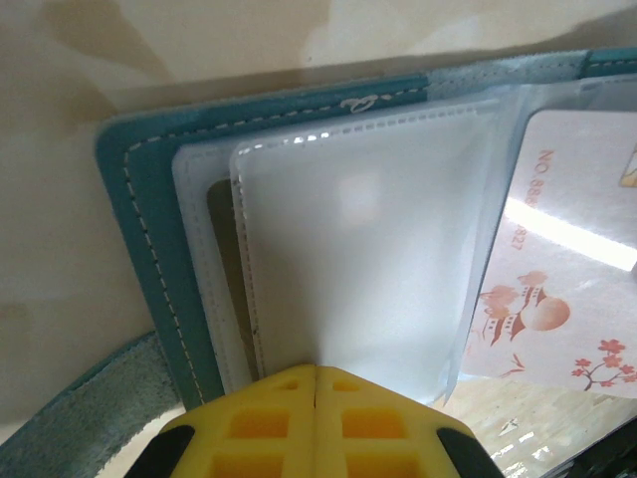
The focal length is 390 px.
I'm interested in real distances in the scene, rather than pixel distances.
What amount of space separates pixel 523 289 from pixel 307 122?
0.077 meters

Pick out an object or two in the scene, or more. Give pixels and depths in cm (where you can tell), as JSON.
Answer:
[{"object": "clear inner sleeves", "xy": [369, 249]}, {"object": "pale pink credit card", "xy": [568, 299], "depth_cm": 10.4}, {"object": "teal cover", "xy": [128, 229], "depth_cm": 6.2}]

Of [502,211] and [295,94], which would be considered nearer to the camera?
[295,94]

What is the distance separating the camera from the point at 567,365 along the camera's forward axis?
0.372 feet

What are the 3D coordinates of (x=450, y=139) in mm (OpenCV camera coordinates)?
(26, -20, 75)

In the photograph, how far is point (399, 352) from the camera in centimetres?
10.1

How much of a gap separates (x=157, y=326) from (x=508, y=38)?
0.296 ft

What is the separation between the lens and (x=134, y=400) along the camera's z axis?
0.078 metres

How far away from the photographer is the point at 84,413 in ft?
0.238

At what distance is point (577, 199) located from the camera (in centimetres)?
8.9

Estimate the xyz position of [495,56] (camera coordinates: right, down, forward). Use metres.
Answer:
(0.038, -0.039, 0.081)

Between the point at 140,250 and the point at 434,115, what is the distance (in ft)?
0.184

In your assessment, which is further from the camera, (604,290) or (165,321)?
(604,290)

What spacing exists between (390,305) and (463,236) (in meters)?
0.023

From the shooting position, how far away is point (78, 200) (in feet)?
0.196

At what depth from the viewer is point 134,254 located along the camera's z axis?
6.4 cm

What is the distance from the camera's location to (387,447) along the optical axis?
2.35 inches
